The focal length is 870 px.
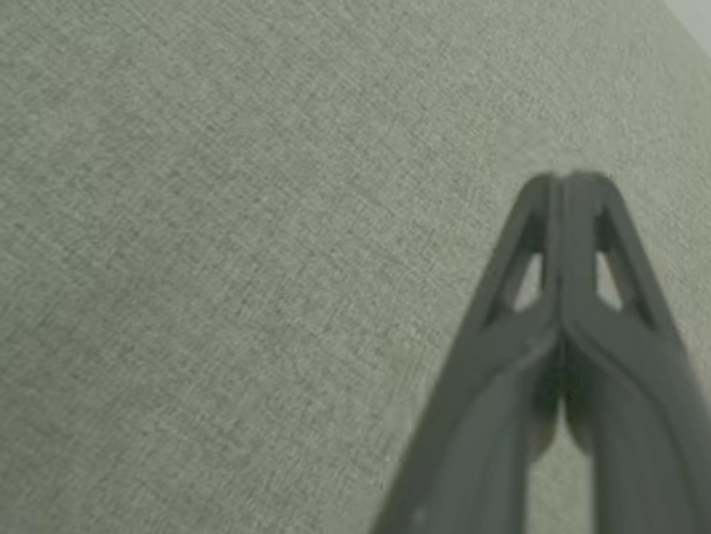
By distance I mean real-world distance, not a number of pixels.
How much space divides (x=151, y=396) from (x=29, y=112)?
0.059 meters

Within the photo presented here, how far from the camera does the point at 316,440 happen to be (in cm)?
19.2

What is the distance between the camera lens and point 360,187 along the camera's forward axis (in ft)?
0.713

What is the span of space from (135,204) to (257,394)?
0.045 metres

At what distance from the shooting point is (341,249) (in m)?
0.209

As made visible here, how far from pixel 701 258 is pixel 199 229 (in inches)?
7.53

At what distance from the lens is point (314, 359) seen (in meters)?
0.197

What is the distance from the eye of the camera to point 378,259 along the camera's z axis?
0.214 metres

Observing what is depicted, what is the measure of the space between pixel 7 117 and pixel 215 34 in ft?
0.169

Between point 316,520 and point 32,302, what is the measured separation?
0.224 ft

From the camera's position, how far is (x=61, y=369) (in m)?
0.171

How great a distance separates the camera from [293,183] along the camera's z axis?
0.678ft

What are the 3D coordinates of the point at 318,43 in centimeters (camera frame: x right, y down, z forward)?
(-1.1, -5.8, 22.6)

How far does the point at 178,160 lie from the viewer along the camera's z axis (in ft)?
0.631

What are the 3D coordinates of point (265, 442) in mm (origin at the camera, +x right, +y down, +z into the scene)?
(-17, 34, 187)

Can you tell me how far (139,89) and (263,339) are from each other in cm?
5.9

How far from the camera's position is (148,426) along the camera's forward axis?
0.176m

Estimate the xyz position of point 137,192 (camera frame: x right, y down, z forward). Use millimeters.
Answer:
(-43, -16, 186)
